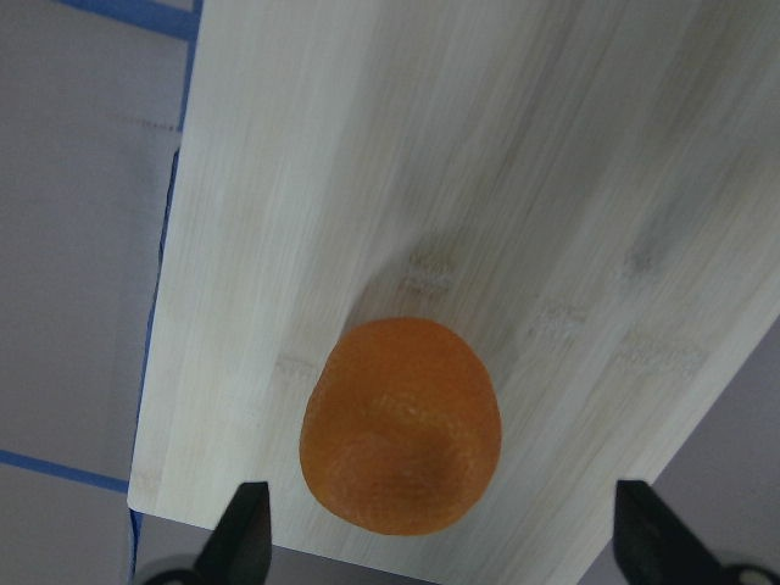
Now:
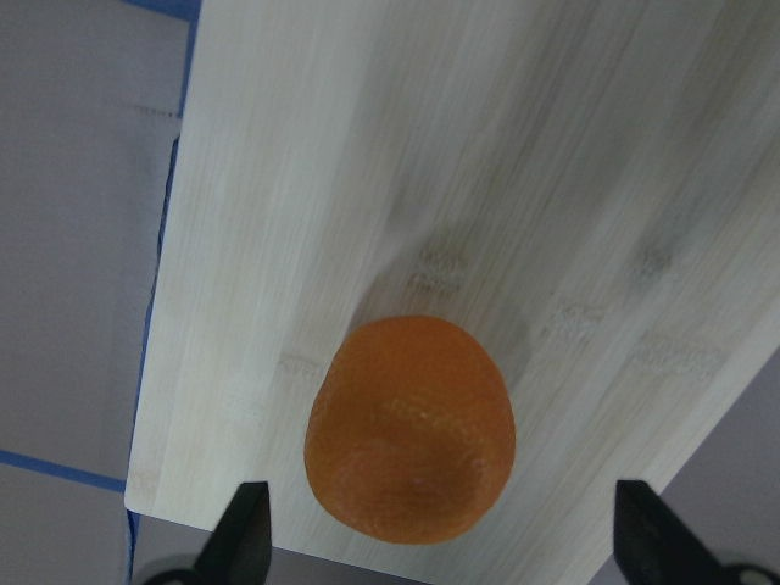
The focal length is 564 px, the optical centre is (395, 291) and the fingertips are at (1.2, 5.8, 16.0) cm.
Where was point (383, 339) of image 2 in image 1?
[374, 339]
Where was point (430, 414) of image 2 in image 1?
[417, 409]
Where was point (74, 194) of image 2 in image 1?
[79, 204]
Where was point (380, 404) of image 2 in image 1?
[371, 400]
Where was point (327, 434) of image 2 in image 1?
[320, 430]
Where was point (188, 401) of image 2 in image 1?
[189, 403]
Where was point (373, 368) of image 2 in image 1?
[364, 367]
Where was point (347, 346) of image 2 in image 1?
[340, 347]
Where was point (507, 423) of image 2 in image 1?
[492, 418]
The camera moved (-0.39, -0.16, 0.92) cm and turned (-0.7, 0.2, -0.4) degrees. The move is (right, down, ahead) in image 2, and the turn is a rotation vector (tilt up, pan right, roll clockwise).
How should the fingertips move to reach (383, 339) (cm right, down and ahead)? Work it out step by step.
In image 1: (374, 339)
Lens distortion: small
Without the rotation = (374, 339) rotated by (0.7, -0.2, 0.4) degrees = (372, 332)
Shift in x = 372 − 383 = -11 px
Pixels from centre = 372 − 395 = -23 px
Depth = (focal length × move right − pixels from centre × move ahead) ÷ shift = (564 × (-0.39) − (-23) × 0.92) ÷ (-11) = (-219.96 − (-21.16)) ÷ (-11) = -198.8 ÷ (-11) = 18.1 cm
Right of the camera = (x − centre x) × depth ÷ focal length = (383 − 395) × 18.1 ÷ 564 = -0.4 cm
Down from the camera = (y − centre y) × depth ÷ focal length = (339 − 291) × 18.1 ÷ 564 = 1.5 cm
From the fingertips = (right, down, depth) − fingertips = (-0.4, 1.5, 18.1) − (1.2, 5.8, 16.0) = (-1.6, -4.3, 2.1) cm
Between the fingers? no
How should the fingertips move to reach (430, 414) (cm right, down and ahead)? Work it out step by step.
In image 1: (417, 409)
Lens distortion: small, but the parallax is too slight for a reliable depth
Depth by eye ≈ 16.3 cm
Right of the camera = (x − centre x) × depth ÷ focal length = (430 − 395) × 16.3 ÷ 564 = 1.0 cm
Down from the camera = (y − centre y) × depth ÷ focal length = (414 − 291) × 16.3 ÷ 564 = 3.6 cm
From the fingertips = (right, down, depth) − fingertips = (1.0, 3.6, 16.3) − (1.2, 5.8, 16.0) = (-0.2, -2.2, 0.3) cm
Between the fingers? no
